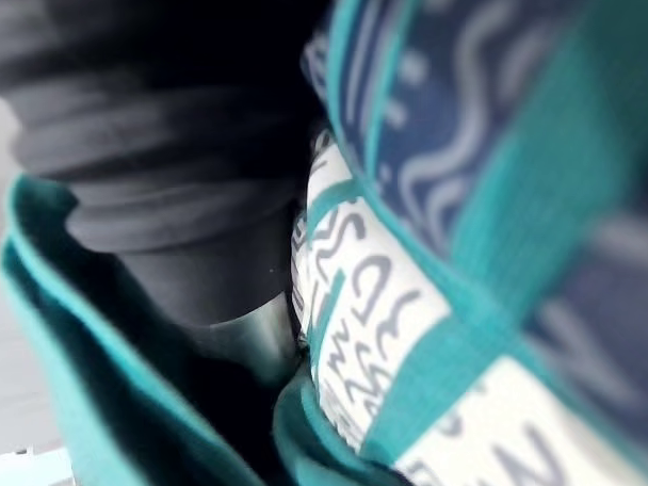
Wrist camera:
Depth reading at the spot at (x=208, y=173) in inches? 2.4
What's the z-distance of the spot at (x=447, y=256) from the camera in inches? 2.4
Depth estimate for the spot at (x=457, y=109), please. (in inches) 1.8
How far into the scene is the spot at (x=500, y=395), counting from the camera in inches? 2.5
